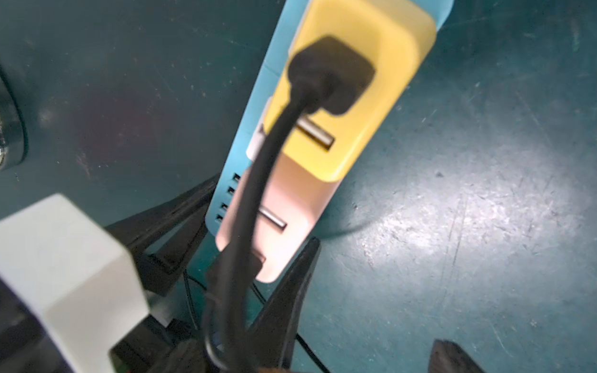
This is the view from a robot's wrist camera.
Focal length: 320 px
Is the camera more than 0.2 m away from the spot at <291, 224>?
no
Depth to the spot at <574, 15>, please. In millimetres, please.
around 108 mm
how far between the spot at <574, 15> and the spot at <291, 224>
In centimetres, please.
around 12.0 cm
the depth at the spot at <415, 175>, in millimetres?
around 155 mm
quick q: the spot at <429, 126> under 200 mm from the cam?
yes
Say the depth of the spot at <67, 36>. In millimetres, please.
around 200 mm
